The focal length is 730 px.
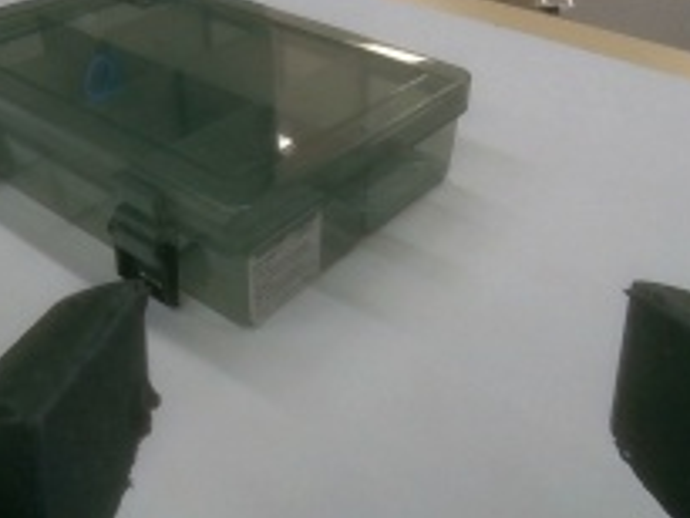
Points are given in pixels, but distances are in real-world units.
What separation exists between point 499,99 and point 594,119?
0.049 metres

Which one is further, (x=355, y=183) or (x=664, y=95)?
(x=664, y=95)

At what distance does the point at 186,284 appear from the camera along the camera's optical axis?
10.53 inches

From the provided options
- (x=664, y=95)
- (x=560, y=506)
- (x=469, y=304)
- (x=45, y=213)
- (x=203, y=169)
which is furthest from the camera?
(x=664, y=95)

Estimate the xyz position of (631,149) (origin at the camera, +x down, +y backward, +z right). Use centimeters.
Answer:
(-5.3, -36.2, 13.9)

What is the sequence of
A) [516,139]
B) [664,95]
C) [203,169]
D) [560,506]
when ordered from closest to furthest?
[560,506], [203,169], [516,139], [664,95]

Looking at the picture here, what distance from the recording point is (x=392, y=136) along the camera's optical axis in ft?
0.925

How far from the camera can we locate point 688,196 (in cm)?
33.5

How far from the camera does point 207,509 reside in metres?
0.206

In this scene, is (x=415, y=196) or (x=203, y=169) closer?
(x=203, y=169)

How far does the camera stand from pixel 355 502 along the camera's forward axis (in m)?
0.210

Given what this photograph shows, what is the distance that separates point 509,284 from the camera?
28.5cm

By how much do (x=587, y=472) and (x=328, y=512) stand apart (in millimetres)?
80

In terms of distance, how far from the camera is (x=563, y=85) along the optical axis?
0.407 metres

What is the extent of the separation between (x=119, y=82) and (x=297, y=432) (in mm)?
208

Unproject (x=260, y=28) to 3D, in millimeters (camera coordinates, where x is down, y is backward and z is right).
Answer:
(-114, -365, -42)

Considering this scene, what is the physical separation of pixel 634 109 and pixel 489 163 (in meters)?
0.101

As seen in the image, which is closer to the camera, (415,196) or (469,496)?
(469,496)

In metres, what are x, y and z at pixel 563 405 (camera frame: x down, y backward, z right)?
(0.048, -0.241, 0.072)

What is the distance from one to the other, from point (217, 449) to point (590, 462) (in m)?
0.114

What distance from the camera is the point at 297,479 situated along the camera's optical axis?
215 millimetres

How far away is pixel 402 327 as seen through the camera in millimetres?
265

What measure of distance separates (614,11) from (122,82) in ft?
6.906
